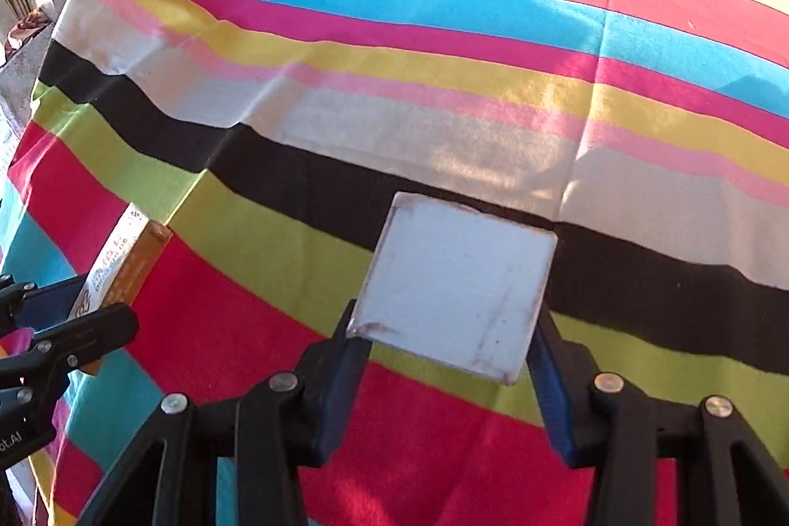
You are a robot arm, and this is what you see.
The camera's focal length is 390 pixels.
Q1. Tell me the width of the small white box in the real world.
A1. 4.4 centimeters

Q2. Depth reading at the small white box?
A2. 9.5 centimeters

